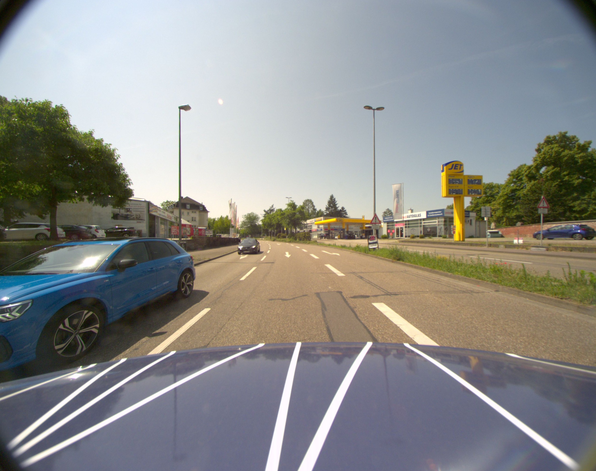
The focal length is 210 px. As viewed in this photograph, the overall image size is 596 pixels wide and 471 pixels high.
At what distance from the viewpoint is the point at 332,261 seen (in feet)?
42.2

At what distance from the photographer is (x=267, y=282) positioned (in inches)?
299

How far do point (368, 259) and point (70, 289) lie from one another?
506 inches

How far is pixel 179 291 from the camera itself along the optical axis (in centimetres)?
520

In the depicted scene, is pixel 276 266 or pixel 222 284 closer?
pixel 222 284

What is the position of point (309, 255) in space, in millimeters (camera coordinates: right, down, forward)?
(815, 1401, 16724)

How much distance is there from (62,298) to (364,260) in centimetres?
1235

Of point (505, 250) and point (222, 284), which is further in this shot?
point (505, 250)

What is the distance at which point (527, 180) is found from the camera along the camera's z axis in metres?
41.3

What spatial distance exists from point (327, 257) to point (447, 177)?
50.8 ft

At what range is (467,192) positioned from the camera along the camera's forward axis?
20.6 metres

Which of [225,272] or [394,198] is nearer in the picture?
[225,272]

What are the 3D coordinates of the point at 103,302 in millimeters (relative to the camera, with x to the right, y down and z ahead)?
(-2917, 964, 3119)

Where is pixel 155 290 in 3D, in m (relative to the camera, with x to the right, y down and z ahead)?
(-2.96, 1.08, 4.31)

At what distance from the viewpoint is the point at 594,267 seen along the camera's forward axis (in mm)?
8411

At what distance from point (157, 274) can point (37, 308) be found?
6.48 feet

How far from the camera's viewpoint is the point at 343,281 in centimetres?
728

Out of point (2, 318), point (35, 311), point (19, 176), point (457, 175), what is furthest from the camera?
point (457, 175)

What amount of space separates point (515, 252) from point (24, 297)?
20591 mm

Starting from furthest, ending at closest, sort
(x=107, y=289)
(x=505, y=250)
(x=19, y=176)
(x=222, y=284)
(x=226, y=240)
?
(x=226, y=240) → (x=505, y=250) → (x=19, y=176) → (x=222, y=284) → (x=107, y=289)

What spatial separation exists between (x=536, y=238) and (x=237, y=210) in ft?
144

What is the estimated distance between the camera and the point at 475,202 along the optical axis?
6594cm

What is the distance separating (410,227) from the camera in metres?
38.8
